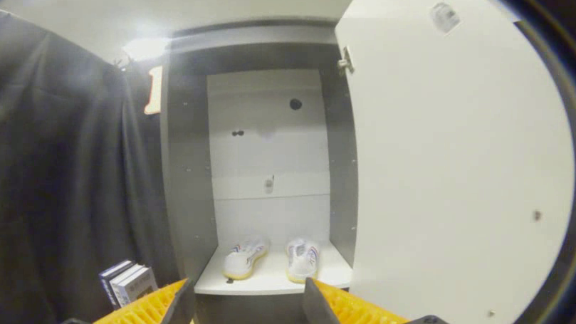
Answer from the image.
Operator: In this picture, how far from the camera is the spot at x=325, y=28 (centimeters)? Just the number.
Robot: 44.4
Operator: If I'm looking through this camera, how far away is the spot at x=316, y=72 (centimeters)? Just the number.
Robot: 69.4
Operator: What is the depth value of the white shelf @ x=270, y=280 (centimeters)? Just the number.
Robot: 43.2
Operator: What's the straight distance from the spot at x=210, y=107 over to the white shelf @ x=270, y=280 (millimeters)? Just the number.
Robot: 564
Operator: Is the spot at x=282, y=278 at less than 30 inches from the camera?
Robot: Yep
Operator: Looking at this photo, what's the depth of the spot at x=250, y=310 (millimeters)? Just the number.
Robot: 501
